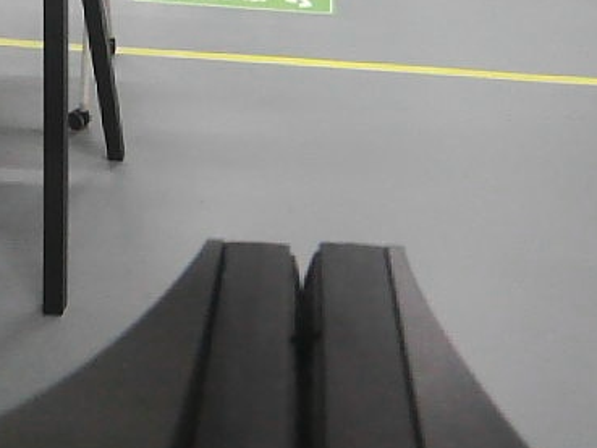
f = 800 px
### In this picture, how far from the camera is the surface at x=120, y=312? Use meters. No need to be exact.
roughly 1.49 m

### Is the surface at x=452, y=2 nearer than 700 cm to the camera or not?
yes

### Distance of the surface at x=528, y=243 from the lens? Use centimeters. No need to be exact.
roughly 176 cm

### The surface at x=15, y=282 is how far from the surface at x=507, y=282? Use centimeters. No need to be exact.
roughly 96 cm

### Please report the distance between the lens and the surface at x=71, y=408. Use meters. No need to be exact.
roughly 0.08 m

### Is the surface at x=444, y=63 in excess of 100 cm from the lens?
yes

